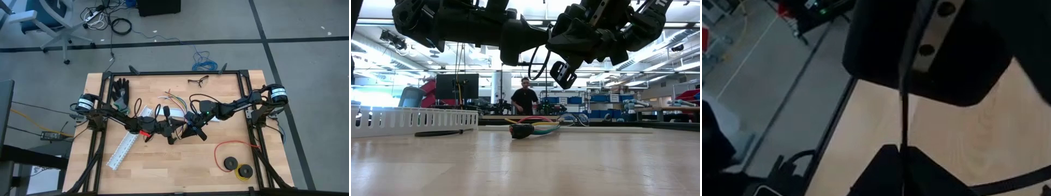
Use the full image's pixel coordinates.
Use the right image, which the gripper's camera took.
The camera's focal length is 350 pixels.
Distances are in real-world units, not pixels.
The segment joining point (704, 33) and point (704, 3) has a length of 0.40 metres.
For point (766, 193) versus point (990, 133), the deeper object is point (766, 193).
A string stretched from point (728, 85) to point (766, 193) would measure 3.42 metres.
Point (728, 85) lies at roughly 3.47 metres from the camera.
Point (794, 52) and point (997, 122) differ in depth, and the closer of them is point (997, 122).
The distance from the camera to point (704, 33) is 3.86 metres.
